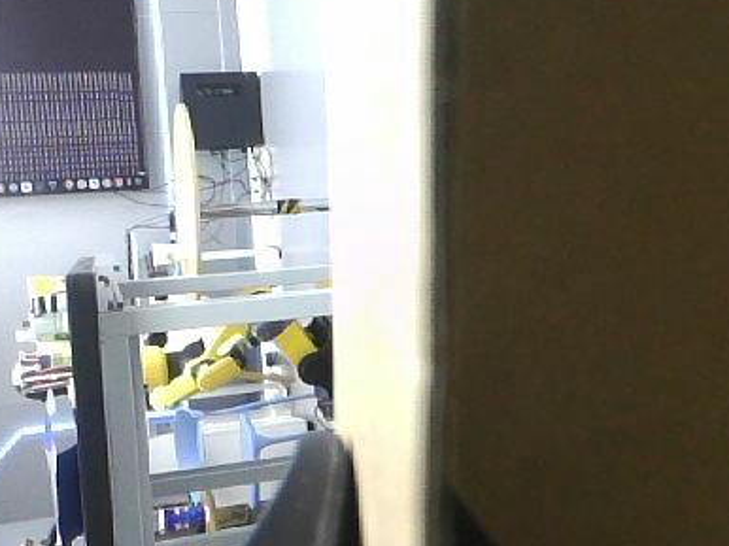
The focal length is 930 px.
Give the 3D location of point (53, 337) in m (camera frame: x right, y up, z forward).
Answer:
(-1.193, -0.247, 3.595)

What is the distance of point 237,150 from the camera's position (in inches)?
169.59

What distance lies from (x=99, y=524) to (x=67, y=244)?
3517 millimetres

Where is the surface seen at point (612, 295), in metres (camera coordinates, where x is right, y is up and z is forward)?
(0.021, -0.002, 0.079)

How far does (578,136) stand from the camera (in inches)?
2.99

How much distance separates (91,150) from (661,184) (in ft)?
15.631

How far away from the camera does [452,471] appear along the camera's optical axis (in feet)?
0.271

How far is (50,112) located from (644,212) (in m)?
4.784

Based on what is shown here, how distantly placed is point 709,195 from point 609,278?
0.010 m

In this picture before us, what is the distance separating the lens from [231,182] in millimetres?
4316

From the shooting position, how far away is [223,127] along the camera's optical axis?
4272 millimetres

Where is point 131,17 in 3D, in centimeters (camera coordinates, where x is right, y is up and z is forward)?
(-113.5, 124.4, 453.7)

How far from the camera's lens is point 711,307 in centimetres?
8.0

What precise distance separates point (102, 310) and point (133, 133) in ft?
11.421

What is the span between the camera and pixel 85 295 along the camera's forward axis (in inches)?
51.04

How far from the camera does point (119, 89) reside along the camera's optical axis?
4578mm

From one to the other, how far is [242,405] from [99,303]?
2056mm

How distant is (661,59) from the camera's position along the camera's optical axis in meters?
0.074
